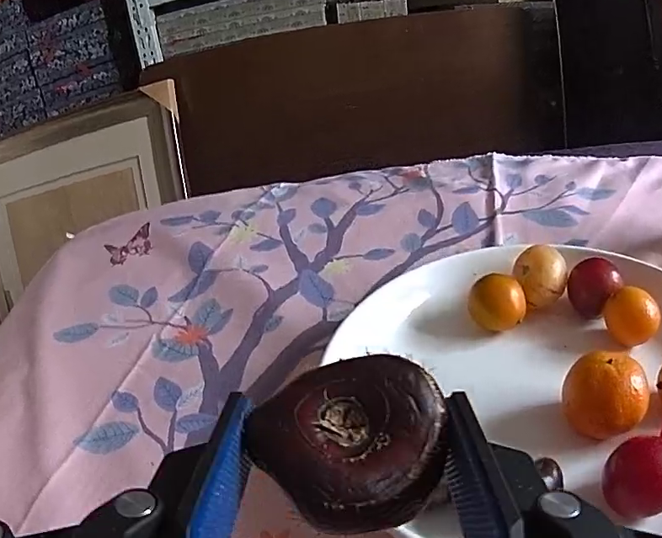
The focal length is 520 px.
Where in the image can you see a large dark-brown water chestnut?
[349,454]

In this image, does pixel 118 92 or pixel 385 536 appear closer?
pixel 385 536

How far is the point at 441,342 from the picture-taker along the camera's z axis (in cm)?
32.0

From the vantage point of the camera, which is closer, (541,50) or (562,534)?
(562,534)

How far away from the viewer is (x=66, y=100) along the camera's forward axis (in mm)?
1179

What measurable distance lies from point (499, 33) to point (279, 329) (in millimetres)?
940

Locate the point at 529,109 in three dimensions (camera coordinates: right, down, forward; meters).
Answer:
(0.443, -0.361, 1.065)

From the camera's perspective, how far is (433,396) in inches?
4.38

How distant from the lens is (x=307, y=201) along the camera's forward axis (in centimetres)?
54.3

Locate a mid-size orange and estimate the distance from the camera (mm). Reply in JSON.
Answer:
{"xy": [606, 395], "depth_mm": 215}

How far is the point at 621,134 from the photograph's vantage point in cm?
100.6

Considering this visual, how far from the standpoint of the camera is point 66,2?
1170 millimetres

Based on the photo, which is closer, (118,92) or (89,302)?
(89,302)

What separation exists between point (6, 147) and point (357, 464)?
1.352 m

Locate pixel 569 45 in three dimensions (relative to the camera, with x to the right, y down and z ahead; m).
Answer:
(0.499, -0.473, 0.937)

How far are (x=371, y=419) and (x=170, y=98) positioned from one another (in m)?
1.097

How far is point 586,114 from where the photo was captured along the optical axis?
999 mm

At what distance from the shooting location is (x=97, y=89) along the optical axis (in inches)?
46.01

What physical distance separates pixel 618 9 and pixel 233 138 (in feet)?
2.970
